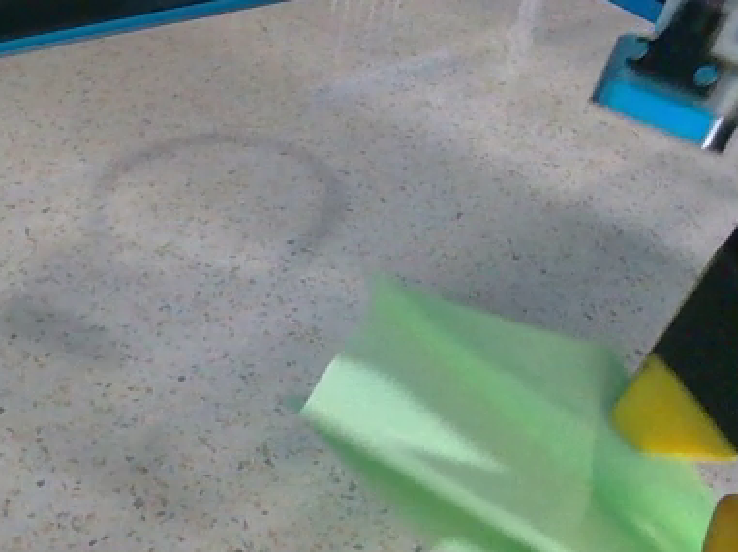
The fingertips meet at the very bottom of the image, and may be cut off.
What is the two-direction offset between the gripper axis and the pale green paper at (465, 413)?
4.5 centimetres right, 8.2 centimetres down
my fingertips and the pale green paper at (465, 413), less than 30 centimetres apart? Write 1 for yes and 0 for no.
1
